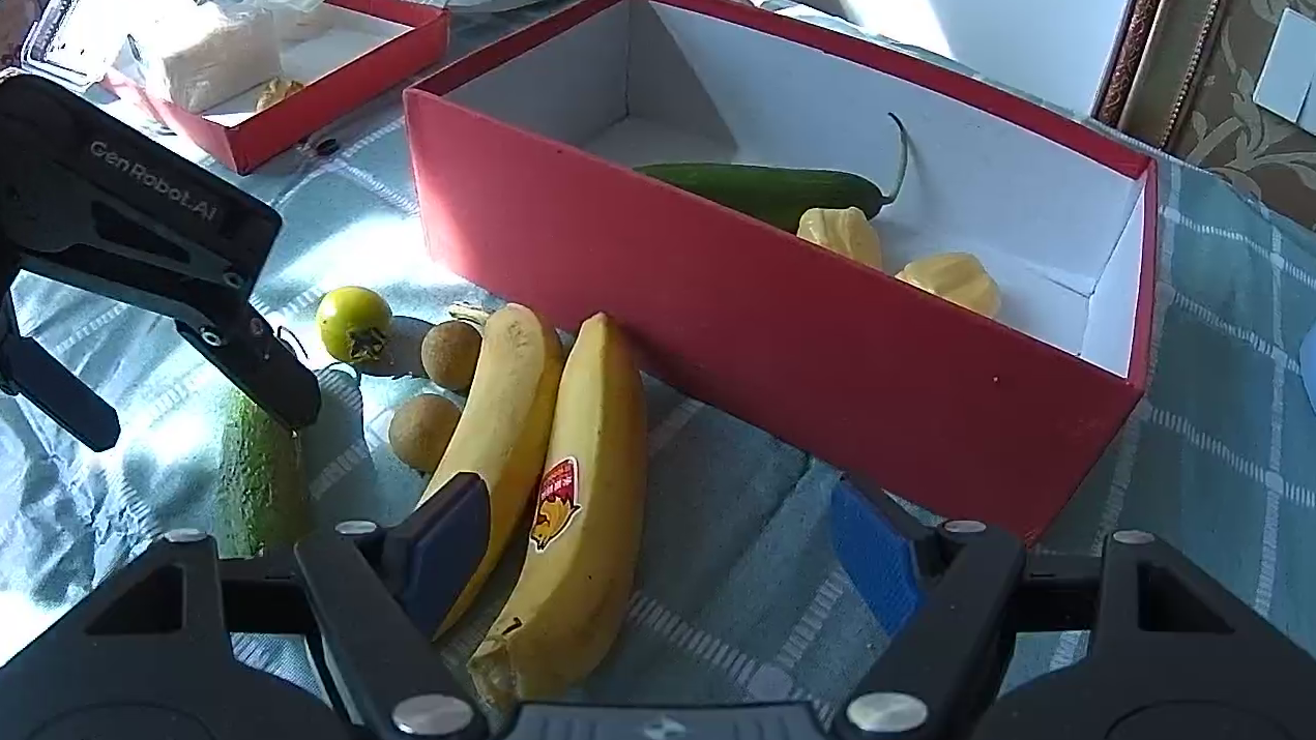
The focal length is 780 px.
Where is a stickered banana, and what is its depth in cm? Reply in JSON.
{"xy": [586, 513], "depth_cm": 24.0}
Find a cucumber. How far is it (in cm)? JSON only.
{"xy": [260, 477], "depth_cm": 24.3}
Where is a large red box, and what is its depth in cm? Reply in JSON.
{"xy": [772, 296], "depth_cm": 26.3}
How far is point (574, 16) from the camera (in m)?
0.39
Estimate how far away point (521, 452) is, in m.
0.26
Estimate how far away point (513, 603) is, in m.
0.22
